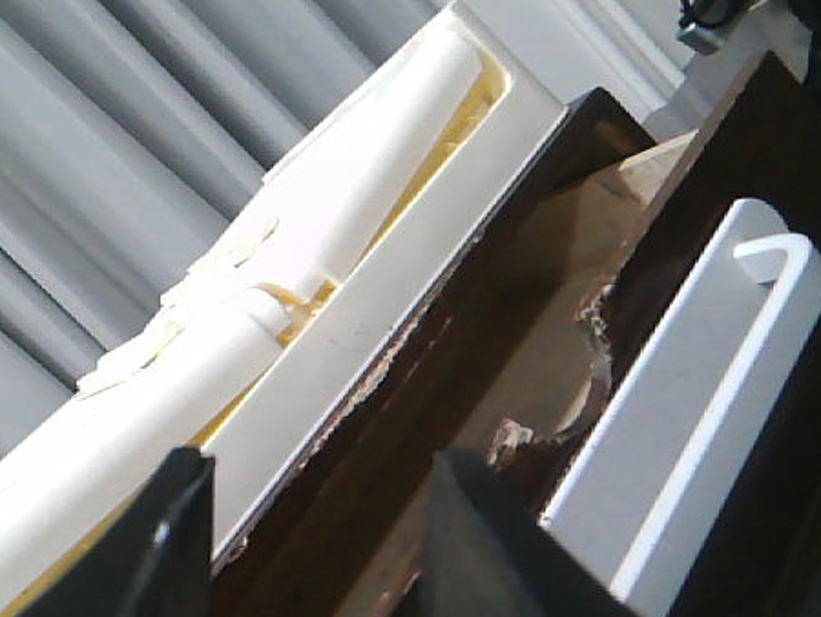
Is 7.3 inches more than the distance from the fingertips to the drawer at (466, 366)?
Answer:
No
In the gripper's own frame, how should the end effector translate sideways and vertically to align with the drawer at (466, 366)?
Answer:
Right 3.2 inches, down 5.8 inches
